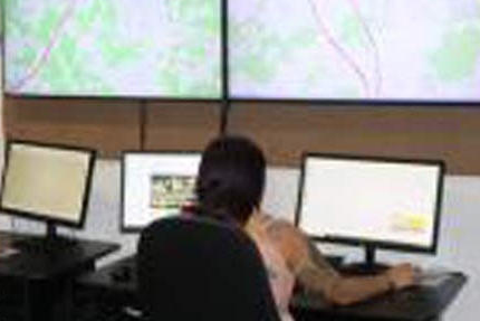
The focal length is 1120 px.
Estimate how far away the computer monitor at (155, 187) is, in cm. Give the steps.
Opposite edges: (138, 151), (138, 232)
Actual span: about 28.2 cm
Span in pixels = 232 - 151 = 81 px
Distance from the camera = focal length * actual span / span in pixels = 1120 * 28.2 / 81 = 389.9 cm
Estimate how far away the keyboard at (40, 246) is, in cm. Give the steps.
Opposite edges: (10, 244), (77, 246)
Actual span: about 24.7 cm
Span in pixels = sqrt((77 - 10)^2 + (246 - 244)^2) = 67 px
Distance from the camera = focal length * actual span / span in pixels = 1120 * 24.7 / 67 = 412.9 cm
